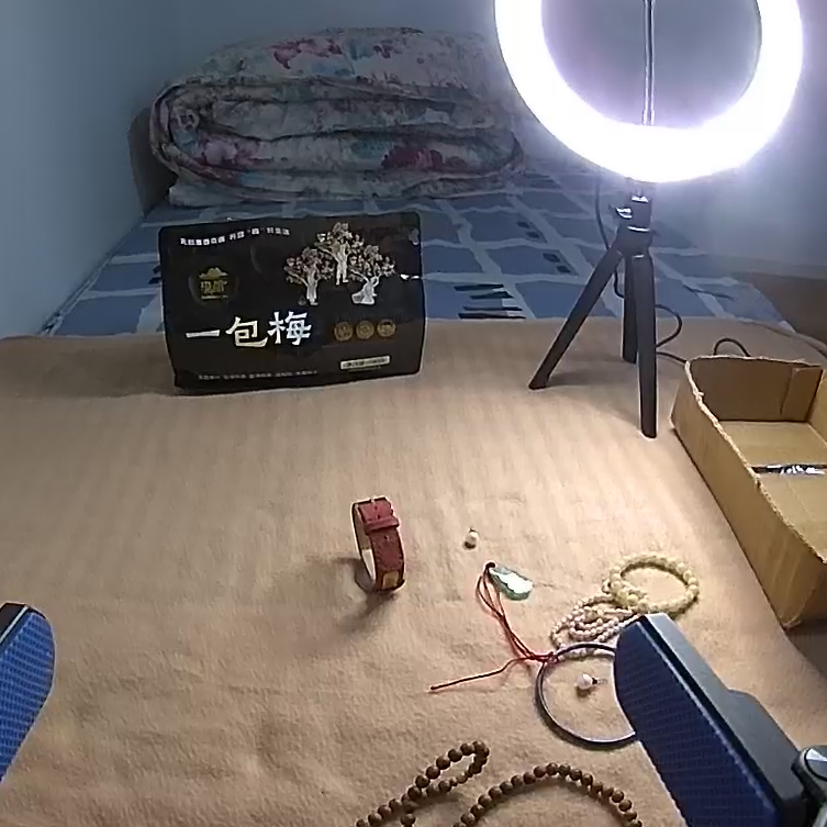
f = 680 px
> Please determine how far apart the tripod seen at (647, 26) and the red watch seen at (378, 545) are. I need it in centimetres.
44
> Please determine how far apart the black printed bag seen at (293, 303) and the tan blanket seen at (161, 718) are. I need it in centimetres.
38
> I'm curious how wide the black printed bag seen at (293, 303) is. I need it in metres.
0.15
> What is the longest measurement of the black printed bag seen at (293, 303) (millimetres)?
238
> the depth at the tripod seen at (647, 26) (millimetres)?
420
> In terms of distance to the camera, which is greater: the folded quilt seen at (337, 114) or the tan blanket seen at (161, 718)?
folded quilt
